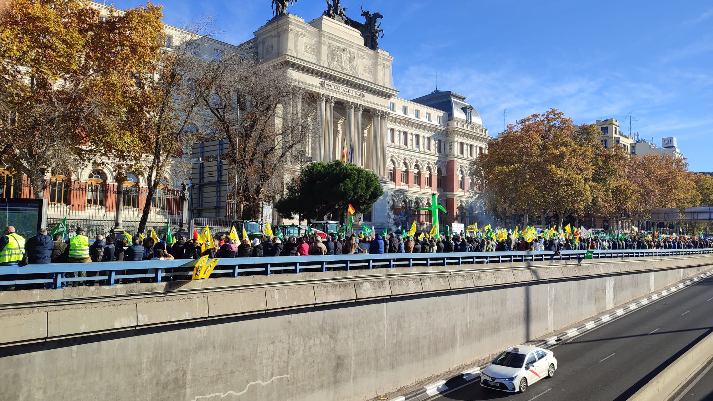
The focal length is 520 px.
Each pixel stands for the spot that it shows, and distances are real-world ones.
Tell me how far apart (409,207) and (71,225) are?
154 feet

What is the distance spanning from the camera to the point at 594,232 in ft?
159

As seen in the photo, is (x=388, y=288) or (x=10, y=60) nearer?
(x=388, y=288)

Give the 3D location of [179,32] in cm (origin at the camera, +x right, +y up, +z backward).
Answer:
(-1506, 1424, -4444)

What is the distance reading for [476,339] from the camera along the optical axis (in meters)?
18.3

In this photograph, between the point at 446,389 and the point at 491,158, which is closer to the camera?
the point at 446,389

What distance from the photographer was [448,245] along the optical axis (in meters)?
19.3

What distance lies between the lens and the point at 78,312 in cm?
873

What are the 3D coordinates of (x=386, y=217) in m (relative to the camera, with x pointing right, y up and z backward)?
(3.27, -1.88, -56.75)

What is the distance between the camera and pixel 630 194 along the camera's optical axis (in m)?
54.0

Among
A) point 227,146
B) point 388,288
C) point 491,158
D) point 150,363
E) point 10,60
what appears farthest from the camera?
point 491,158

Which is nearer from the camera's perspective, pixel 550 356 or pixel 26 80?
pixel 550 356

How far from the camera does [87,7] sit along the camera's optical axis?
80.6 ft

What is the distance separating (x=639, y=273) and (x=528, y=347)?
20.0 meters

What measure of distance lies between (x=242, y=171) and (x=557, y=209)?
35.0 m

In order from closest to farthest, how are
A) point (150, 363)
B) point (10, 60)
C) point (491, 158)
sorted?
point (150, 363) < point (10, 60) < point (491, 158)

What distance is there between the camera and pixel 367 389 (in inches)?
551

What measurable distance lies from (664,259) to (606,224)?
45.1m

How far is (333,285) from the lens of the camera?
1327 cm

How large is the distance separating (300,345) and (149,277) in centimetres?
381

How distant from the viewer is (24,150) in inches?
713

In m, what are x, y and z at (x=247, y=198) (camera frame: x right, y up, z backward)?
(-6.36, 0.11, -30.47)

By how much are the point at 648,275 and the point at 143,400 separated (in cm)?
3386
